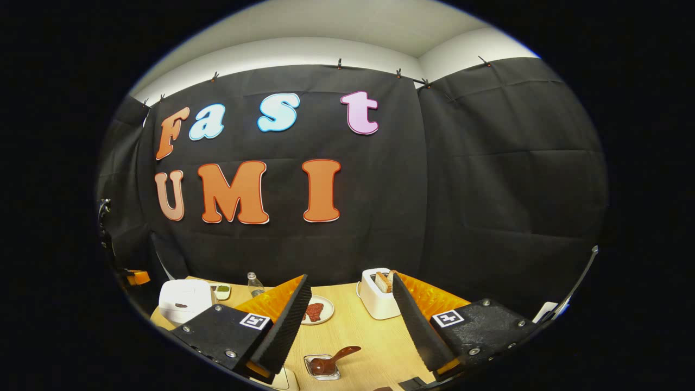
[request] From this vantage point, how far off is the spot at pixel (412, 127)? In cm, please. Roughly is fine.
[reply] Estimated at 84 centimeters.
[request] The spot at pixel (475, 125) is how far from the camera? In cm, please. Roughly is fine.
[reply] Maybe 58 centimeters.
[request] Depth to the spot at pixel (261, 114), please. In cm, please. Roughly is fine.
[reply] About 65 centimeters.
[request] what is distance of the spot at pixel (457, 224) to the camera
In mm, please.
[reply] About 692 millimeters from the camera.
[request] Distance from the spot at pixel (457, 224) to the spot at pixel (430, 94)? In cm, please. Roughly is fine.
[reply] Straight line: 88 centimeters.
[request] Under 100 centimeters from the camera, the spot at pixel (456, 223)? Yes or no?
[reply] yes
